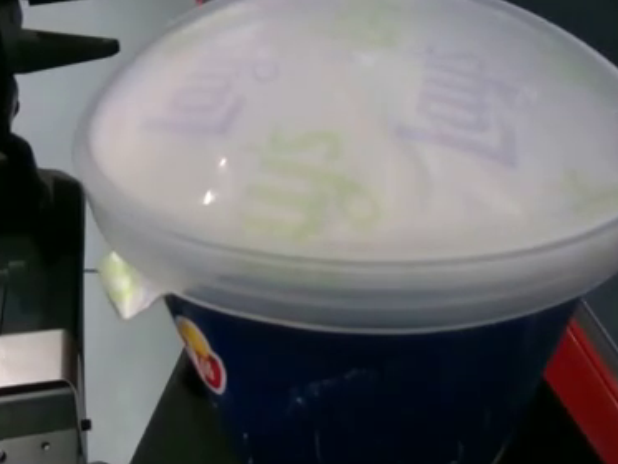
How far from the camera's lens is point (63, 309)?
45.5 centimetres

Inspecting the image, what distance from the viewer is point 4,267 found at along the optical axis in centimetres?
47.3

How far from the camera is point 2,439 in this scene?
1.297 feet

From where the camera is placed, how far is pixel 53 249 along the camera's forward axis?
0.497 metres

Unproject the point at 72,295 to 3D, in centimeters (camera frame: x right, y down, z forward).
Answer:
(-20.9, 5.6, 46.9)

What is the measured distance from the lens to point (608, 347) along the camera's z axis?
0.881ft

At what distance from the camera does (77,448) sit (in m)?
0.405

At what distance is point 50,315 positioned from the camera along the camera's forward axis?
44.8 cm

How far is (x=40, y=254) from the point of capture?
48.9 centimetres

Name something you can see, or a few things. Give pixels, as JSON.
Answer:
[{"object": "white plastic lid", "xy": [370, 173]}]

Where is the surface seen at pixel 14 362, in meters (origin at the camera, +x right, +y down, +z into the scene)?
(-0.229, 0.101, 0.408)
